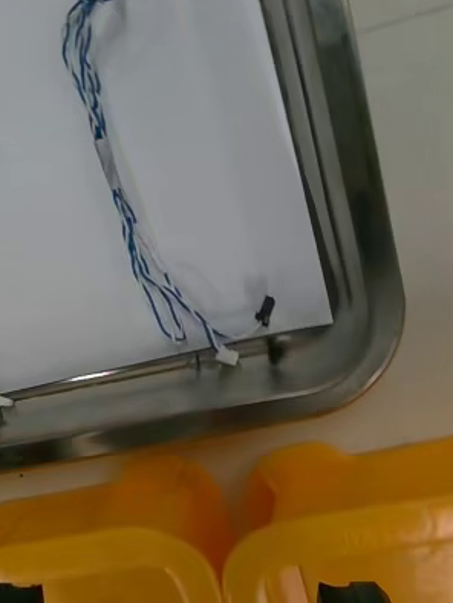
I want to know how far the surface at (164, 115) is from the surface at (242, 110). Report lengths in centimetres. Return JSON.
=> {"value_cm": 2.9}
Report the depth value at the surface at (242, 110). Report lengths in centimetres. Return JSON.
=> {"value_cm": 22.5}
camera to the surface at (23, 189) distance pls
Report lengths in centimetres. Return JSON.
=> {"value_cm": 23.7}
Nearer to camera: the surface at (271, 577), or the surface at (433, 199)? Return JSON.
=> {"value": "surface at (271, 577)"}
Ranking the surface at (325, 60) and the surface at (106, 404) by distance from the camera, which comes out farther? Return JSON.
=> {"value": "surface at (106, 404)"}
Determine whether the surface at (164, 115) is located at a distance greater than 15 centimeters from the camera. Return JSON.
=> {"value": true}
